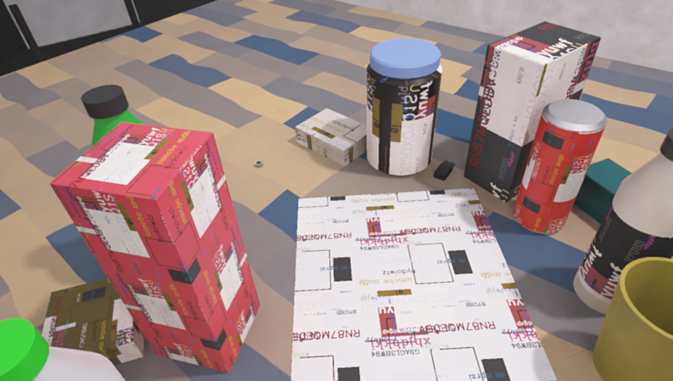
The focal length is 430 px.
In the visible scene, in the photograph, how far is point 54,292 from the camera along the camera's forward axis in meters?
0.397

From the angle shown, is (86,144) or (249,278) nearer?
(249,278)

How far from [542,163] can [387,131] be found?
0.551 feet

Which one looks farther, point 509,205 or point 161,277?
point 509,205

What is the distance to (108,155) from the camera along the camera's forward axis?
26.7cm

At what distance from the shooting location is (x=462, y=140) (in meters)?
0.596

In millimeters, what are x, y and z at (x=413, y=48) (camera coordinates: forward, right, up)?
(480, 85, 156)

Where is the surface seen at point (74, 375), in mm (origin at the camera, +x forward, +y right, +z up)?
(206, -124, -88)

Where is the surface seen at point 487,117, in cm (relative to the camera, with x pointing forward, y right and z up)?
(46.6, 16.2, 7.9)

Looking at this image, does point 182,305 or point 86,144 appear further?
point 86,144

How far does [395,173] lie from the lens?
535 mm

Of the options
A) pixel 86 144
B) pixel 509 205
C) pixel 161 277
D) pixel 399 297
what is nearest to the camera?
pixel 161 277

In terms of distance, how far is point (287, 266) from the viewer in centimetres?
44.2

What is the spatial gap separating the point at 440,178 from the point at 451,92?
0.744ft

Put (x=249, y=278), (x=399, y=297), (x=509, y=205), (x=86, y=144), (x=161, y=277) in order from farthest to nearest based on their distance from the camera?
(x=86, y=144), (x=509, y=205), (x=399, y=297), (x=249, y=278), (x=161, y=277)

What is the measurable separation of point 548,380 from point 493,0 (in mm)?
728

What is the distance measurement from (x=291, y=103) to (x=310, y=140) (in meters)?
0.138

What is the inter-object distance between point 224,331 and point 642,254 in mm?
327

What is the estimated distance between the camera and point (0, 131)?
67.2 centimetres

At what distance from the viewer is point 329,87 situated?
0.731 metres

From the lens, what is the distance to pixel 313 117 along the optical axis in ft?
1.995

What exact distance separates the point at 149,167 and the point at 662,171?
1.118 feet

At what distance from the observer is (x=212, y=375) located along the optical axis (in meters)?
0.358
